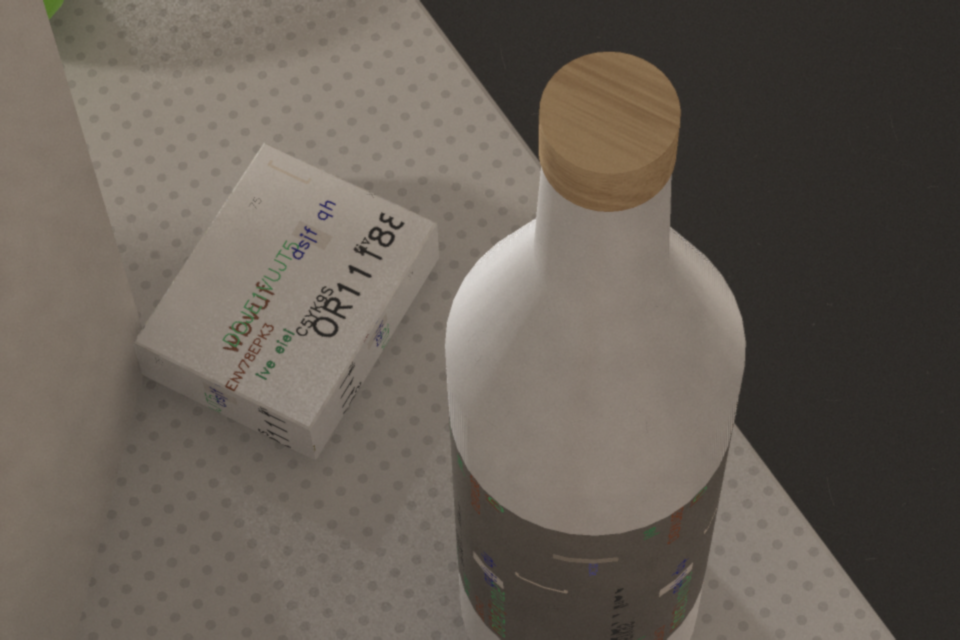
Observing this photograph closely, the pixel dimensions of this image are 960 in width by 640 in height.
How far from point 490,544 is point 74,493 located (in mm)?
149

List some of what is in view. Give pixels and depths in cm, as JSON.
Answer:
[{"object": "bottle", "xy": [592, 383], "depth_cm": 61.0}]

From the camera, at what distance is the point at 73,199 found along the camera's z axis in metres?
0.725

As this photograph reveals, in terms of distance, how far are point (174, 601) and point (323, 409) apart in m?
0.077

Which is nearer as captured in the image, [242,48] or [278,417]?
[278,417]

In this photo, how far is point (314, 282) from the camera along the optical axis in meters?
0.836

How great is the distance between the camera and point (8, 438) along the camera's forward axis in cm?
69.5

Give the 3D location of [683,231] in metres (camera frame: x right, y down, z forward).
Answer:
(0.136, -0.059, 1.714)

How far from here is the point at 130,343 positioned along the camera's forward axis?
82.5 centimetres

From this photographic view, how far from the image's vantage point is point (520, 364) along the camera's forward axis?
61.7 cm

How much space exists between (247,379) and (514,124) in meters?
0.948

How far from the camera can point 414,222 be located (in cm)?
84.5

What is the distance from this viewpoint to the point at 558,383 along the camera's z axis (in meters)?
0.613

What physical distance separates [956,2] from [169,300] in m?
1.072

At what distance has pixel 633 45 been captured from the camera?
5.833ft

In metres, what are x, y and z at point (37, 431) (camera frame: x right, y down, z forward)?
(-0.125, 0.032, 0.725)

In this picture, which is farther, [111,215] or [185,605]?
[111,215]

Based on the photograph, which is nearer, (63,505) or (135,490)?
(63,505)
